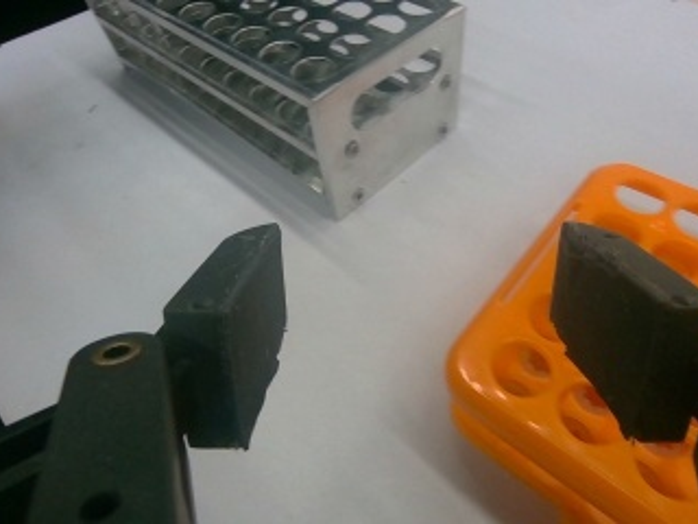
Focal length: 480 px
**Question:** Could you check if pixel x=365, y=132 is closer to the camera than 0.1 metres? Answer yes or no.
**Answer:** no

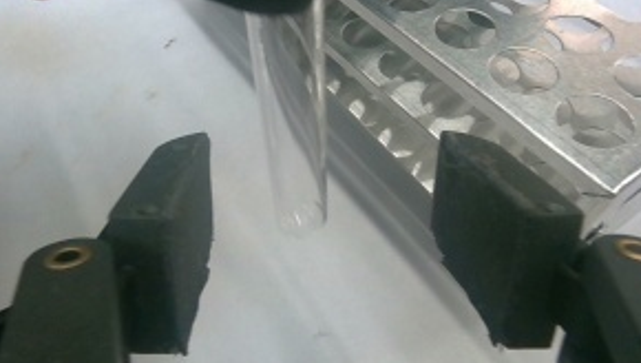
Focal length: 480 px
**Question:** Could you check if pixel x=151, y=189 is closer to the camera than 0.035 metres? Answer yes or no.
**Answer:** no

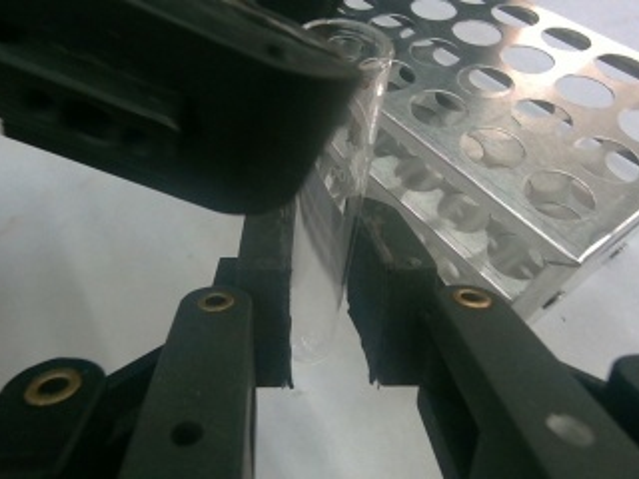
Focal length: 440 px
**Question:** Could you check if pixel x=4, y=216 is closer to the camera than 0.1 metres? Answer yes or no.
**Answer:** no

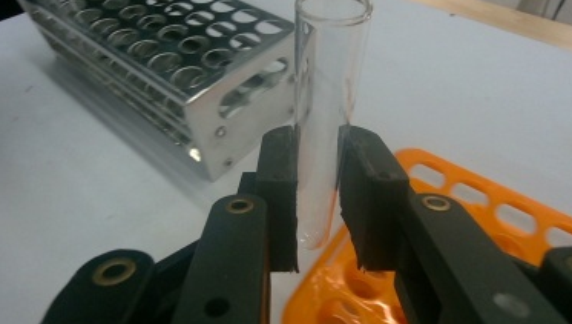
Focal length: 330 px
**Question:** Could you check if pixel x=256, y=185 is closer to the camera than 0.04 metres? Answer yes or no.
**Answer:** no

